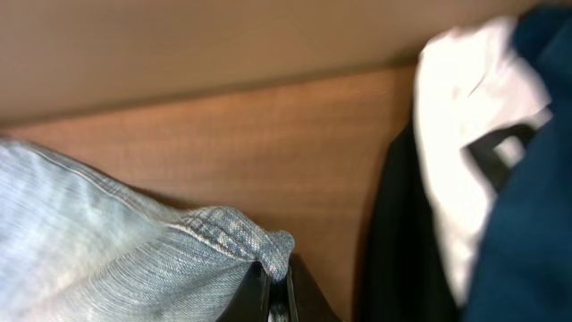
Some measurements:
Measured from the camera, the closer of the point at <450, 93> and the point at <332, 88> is the point at <450, 93>.
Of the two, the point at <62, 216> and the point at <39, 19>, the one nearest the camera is the point at <39, 19>.
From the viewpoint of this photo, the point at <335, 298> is 20.5 centimeters away.
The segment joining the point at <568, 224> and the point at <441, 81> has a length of 11.5 centimeters.
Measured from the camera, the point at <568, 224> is 16.6 centimeters away.
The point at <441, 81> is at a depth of 21.0 centimeters.
